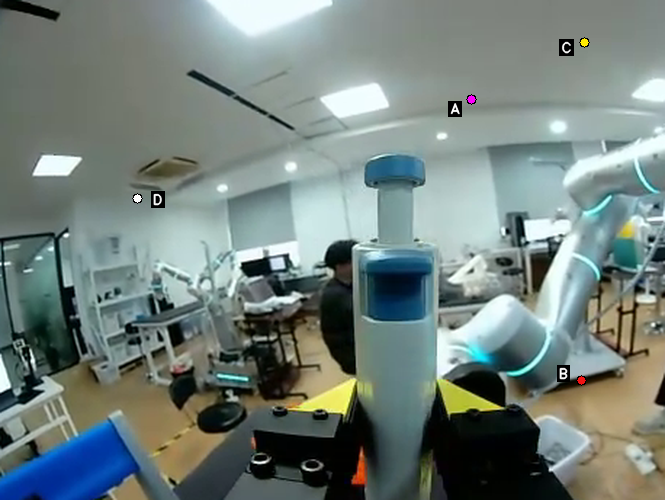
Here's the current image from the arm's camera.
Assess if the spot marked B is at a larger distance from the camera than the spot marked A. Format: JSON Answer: {"estimate": false}
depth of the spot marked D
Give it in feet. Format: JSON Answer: {"estimate_ft": 15}
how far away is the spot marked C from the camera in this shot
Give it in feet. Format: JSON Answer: {"estimate_ft": 5}
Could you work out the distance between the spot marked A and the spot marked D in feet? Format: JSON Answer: {"estimate_ft": 17}
